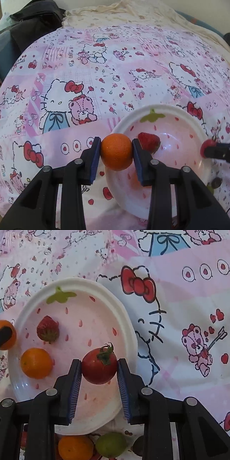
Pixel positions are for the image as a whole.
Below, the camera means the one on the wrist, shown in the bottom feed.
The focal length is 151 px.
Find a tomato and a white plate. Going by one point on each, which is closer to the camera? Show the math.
Tomato: pixel (99, 367), depth ≈ 10.8 cm
White plate: pixel (46, 290), depth ≈ 20.4 cm
Depths: 10.8 < 20.4
Closer: tomato
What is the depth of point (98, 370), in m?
0.108
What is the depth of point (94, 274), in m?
0.180
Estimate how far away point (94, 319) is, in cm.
18.2
